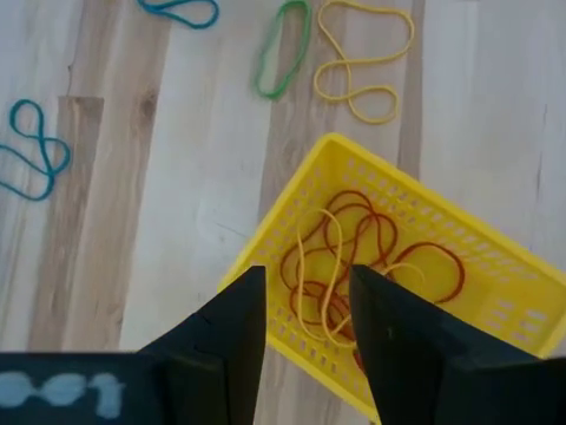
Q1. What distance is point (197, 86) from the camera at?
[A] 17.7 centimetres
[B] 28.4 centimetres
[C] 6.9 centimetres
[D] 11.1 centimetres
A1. B

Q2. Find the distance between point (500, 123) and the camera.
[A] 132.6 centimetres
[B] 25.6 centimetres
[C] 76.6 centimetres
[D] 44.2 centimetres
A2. B

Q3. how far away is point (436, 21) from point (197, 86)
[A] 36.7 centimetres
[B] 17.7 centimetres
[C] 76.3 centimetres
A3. B

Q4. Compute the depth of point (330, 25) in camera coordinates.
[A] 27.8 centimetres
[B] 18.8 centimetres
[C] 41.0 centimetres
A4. A

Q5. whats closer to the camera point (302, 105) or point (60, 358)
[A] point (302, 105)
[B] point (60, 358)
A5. B

